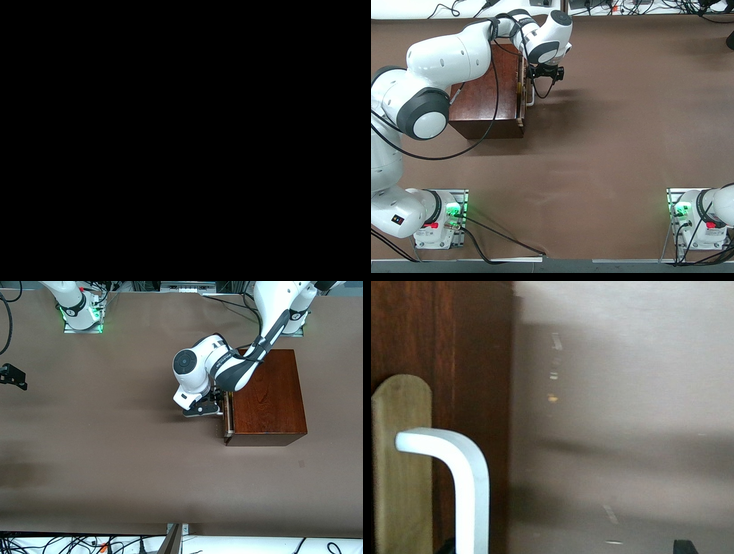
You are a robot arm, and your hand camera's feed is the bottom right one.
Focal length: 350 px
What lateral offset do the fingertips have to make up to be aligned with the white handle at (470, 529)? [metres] Around 0.037 m to the left.
